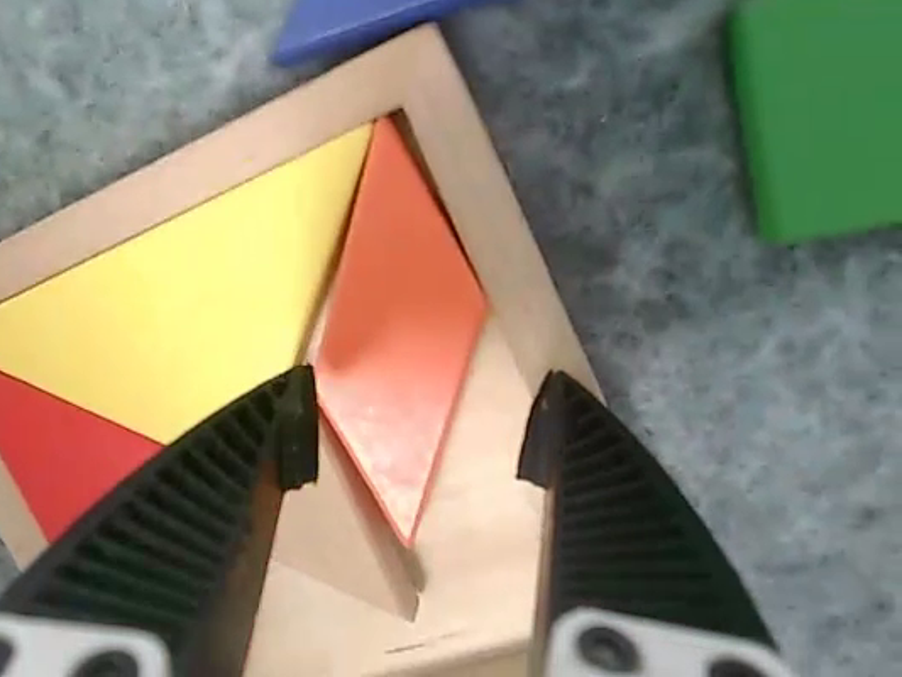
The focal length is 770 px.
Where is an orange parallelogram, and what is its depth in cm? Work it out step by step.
Position in the image: (403, 330)
Opposite edges: (329, 313), (473, 352)
Apparent size = √((473 − 329)² + (352 − 313)²) = 149 px
Physical size ≈ 2.7 cm
Distance from the camera = focal length × physical size ÷ apparent size = 770 × 2.7 ÷ 149 = 14.0 cm
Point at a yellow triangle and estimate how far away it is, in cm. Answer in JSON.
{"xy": [175, 298], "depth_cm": 15.0}
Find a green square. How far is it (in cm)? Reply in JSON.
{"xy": [828, 95], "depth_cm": 11.2}
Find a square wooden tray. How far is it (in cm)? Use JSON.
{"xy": [158, 175], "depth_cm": 14.5}
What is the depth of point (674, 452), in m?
0.14
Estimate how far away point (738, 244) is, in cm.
12.7
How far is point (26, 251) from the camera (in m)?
0.15
